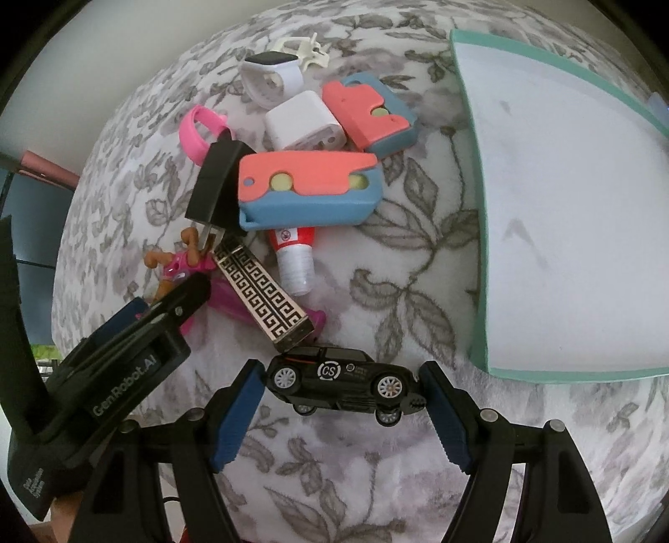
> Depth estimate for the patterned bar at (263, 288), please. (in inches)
It's about 4.9 in away.
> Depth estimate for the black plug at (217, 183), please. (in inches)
It's about 4.8 in away.
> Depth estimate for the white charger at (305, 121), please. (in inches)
It's about 5.0 in away.
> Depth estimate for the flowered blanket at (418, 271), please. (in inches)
It's about 5.0 in away.
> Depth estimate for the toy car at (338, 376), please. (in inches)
It's about 4.0 in away.
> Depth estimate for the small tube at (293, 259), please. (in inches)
It's about 5.1 in away.
